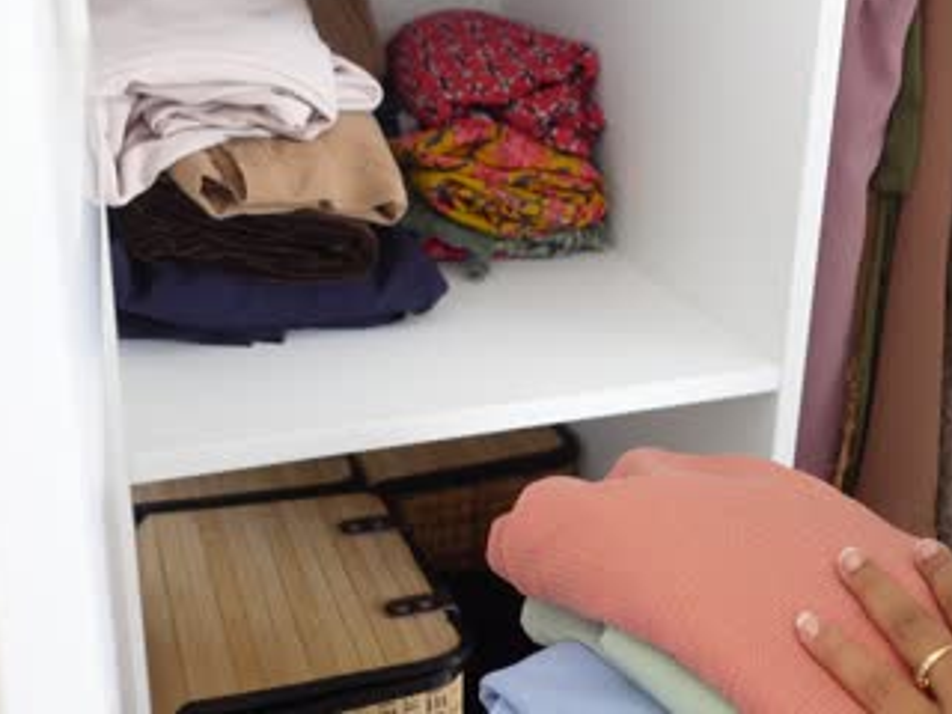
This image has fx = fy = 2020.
In this picture, how far from the camera is the navy blue folded garment @ (269, 298)? Use meters. Number only.

1.71

Which is further off, the wicker storage basket @ (462, 486) or the white closet shelf?

wicker storage basket

Camera-to-white folded towel @ (206, 66) range? Use meters. Number only.

1.62

please estimate depth for pixel (596, 438)
Use meters. Number only.

2.06

What depth would a depth sensor at the camera report for the orange patterned folded textile @ (501, 179)? Use meters. Number only.

1.90

Work out how far pixel (602, 171) is from the camera's viewpoint. Use meters. Number only.

2.02

